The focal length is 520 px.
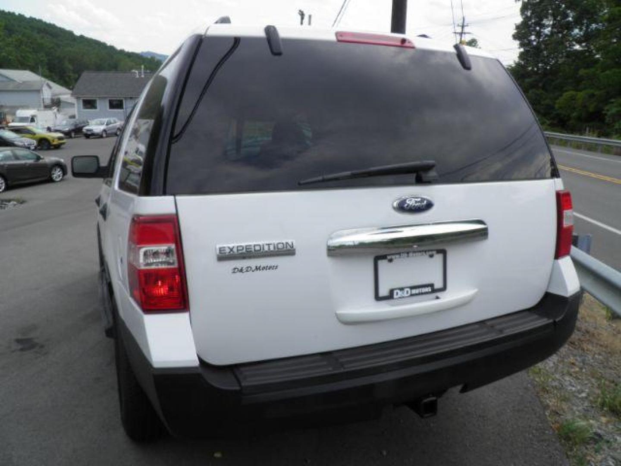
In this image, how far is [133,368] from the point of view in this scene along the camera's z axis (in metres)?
2.30

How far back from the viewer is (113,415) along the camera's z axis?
3260 mm

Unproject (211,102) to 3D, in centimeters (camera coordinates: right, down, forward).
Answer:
(-40, -53, 210)

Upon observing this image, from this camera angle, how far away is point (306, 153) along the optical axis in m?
2.17

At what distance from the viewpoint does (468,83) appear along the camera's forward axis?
2609 millimetres

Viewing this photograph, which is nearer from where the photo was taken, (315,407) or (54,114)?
(315,407)

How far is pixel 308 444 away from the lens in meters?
2.94

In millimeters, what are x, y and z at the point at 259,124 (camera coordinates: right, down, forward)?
(-209, -449, 2160)

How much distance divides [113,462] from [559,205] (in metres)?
2.68

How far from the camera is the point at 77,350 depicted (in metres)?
4.23

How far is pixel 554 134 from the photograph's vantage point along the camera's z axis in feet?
97.7

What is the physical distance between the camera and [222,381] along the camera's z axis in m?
2.02

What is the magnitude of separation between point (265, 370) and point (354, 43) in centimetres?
150

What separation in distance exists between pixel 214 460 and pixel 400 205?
1.70 meters

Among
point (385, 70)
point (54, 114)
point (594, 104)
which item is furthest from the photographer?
point (54, 114)

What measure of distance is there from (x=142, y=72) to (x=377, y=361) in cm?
8271

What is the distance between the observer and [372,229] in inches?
86.3

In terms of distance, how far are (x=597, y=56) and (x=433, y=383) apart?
162ft

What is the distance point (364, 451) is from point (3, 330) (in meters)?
3.60

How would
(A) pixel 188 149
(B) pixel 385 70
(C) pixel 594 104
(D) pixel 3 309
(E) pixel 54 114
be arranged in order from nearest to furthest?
(A) pixel 188 149 → (B) pixel 385 70 → (D) pixel 3 309 → (C) pixel 594 104 → (E) pixel 54 114

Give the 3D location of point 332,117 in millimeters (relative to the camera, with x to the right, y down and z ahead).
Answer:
(94, -497, 2258)

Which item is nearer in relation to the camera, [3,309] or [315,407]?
[315,407]

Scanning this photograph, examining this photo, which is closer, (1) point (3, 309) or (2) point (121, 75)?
(1) point (3, 309)
